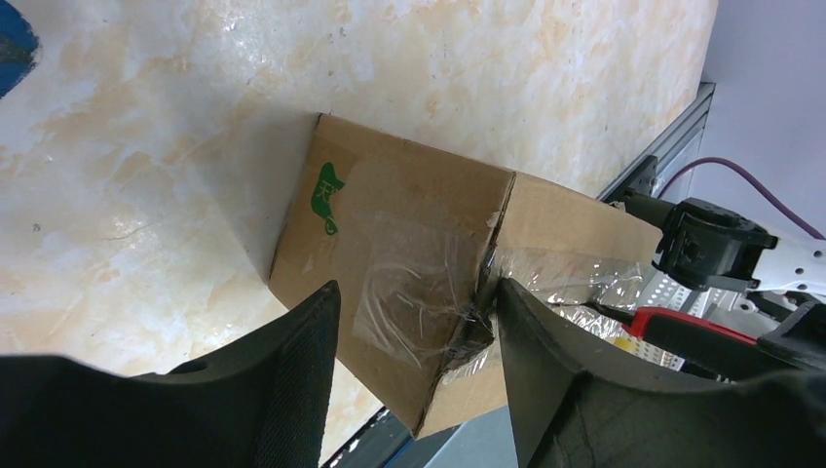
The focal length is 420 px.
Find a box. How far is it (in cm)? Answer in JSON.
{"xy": [417, 221], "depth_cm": 14.9}
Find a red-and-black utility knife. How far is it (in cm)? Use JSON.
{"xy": [706, 343], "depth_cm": 17.2}
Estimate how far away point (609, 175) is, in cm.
49.2
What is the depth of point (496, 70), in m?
0.28
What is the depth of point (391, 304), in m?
0.15
